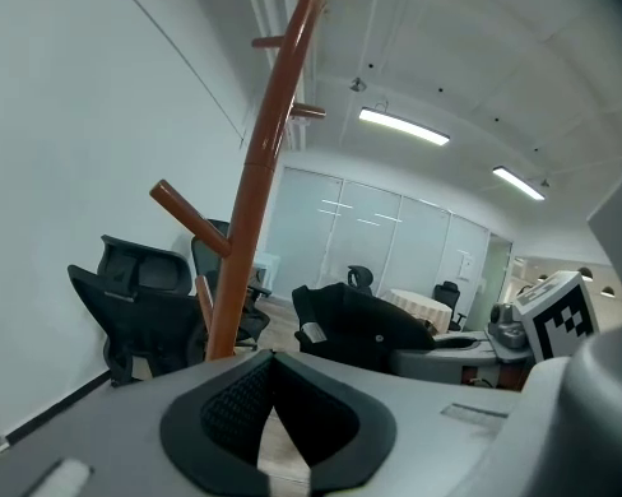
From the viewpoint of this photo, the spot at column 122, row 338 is 0.51 meters away.
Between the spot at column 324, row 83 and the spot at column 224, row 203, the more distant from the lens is the spot at column 324, row 83.
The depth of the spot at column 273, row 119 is 0.17 meters.
